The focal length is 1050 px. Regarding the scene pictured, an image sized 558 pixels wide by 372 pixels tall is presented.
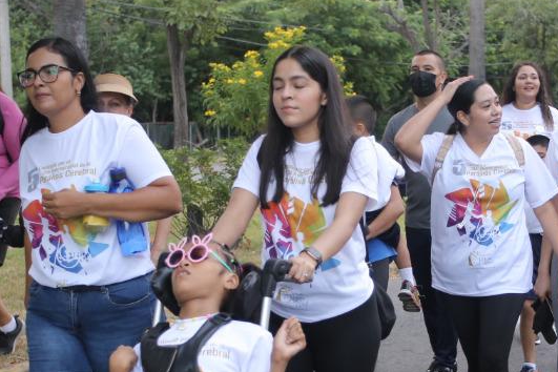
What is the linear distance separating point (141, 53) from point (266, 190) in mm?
37135

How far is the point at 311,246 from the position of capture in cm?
364

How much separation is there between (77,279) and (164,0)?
23.0 meters

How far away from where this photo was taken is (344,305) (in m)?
3.89

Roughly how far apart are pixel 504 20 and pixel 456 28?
173 centimetres

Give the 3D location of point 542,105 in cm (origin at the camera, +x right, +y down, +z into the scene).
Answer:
(164, -50, 645)

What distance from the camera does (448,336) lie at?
663 centimetres

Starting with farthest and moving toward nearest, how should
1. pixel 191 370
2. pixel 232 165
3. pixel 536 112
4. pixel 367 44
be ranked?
pixel 367 44
pixel 232 165
pixel 536 112
pixel 191 370

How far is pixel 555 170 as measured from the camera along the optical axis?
17.1 ft

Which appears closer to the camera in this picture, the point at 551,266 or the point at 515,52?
the point at 551,266

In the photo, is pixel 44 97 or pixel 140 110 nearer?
pixel 44 97

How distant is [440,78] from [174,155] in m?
5.99

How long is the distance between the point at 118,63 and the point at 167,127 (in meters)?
6.04

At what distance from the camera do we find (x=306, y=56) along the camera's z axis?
3.89 meters

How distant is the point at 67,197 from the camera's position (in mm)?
3856

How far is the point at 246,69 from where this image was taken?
1380 cm

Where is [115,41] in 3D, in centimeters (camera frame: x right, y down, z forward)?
(-576, -507, 3849)

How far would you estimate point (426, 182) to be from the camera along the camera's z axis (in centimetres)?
665

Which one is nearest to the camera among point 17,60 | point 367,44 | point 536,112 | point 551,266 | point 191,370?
point 191,370

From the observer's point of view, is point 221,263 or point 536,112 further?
point 536,112

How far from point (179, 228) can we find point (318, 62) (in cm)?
930

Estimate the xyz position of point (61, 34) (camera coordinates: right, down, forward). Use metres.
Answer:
(-1.82, -1.27, 9.20)

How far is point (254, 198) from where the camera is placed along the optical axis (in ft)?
13.1
